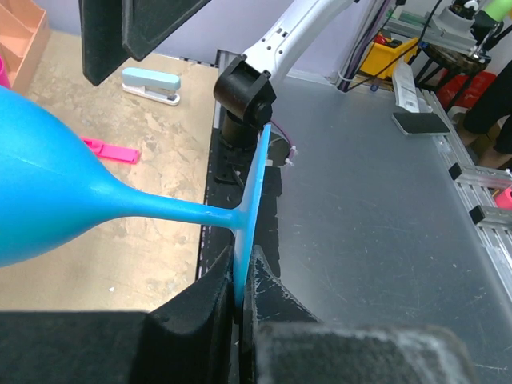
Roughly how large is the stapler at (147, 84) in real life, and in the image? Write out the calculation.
Actual size ≈ 10.2 cm
Edges: (122, 80), (177, 90)
Size in pixels = √((177 - 122)² + (90 - 80)²) = 56 px
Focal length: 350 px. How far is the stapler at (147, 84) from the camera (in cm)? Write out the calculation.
Depth = focal length · actual size / size in pixels = 350 · 10.2 / 56 = 63.7 cm
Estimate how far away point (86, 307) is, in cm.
39.0
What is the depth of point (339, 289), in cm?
48.6
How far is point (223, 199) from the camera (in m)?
0.534
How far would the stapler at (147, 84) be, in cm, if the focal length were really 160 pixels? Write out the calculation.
Depth = focal length · actual size / size in pixels = 160 · 10.2 / 56 = 29.1 cm
